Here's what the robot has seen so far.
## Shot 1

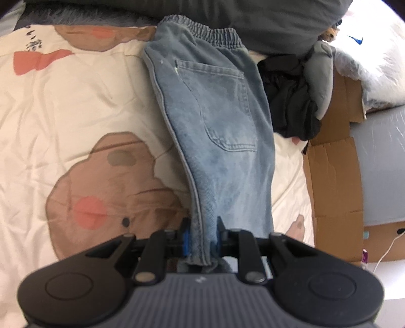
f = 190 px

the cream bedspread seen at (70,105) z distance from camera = 0.151 m
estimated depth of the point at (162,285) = 0.055 m
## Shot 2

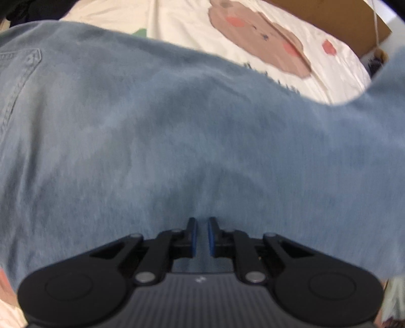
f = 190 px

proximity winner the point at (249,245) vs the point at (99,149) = The point at (249,245)
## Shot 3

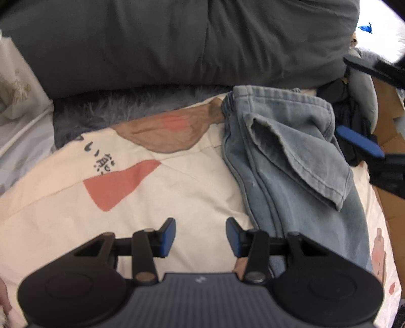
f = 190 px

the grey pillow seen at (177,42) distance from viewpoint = 0.185 m
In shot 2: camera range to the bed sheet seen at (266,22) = 0.266 m
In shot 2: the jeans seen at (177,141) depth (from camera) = 0.164 m
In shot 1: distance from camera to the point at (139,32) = 0.221 m
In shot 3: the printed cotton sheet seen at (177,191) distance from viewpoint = 0.187 m
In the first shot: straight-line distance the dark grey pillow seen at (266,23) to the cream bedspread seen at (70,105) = 0.369 m
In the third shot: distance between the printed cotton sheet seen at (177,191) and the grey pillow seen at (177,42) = 0.175 m
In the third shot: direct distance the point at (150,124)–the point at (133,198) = 0.098 m
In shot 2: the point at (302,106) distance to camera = 0.219 m
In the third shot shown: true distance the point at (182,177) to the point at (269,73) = 0.248 m
